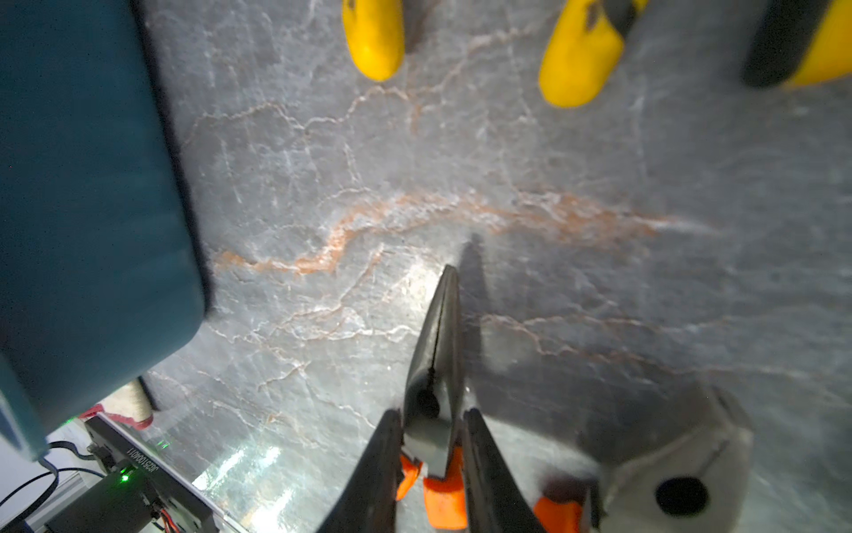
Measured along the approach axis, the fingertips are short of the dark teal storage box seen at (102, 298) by 2.2 cm.
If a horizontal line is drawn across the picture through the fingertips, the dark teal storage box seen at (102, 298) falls above it.
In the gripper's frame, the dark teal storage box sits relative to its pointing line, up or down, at 3.1 cm up.
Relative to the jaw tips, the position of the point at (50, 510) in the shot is lower.
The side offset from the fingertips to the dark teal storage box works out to 11.2 cm to the left.
